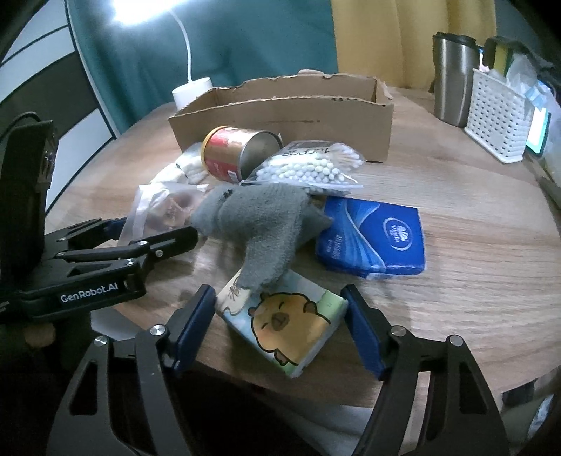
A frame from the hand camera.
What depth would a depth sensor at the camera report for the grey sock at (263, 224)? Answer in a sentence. The depth of the grey sock at (263, 224) is 11.5 cm.
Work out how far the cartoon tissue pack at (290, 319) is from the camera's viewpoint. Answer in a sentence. The cartoon tissue pack at (290, 319) sits 9.6 cm from the camera.
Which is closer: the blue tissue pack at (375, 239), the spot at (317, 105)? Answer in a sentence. Weighing the blue tissue pack at (375, 239) against the spot at (317, 105) for camera distance, the nearer is the blue tissue pack at (375, 239).
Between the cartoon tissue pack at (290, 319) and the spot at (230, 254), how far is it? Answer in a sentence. From the spot at (230, 254) to the cartoon tissue pack at (290, 319) it is 8.1 cm.
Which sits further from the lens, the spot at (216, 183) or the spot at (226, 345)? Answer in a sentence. Of the two, the spot at (226, 345) and the spot at (216, 183), the farther is the spot at (216, 183).
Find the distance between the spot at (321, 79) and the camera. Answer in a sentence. From the look of it, the spot at (321, 79) is 23.6 cm from the camera.
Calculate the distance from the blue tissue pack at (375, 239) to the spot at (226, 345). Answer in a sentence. A string stretched from the blue tissue pack at (375, 239) to the spot at (226, 345) would measure 11.5 cm.
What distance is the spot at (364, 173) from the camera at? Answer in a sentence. The distance from the camera to the spot at (364, 173) comes out to 19.2 cm.
